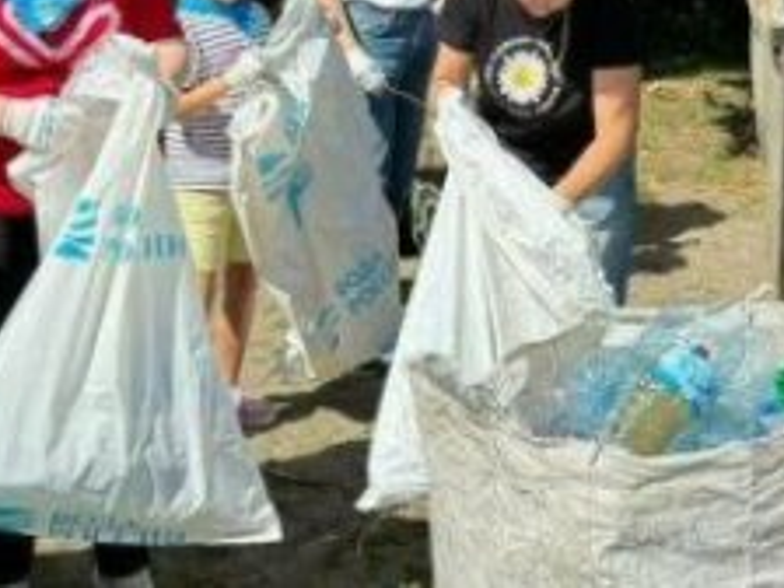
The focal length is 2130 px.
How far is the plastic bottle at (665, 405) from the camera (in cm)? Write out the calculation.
Edge pixels: (708, 348), (629, 451)
Actual span ≈ 20.7 cm
Apparent span = √((708 - 629)² + (451 - 348)²) = 130 px
Distance from the camera = focal length × actual span / apparent span = 2130 × 20.7 / 130 = 339.2 cm
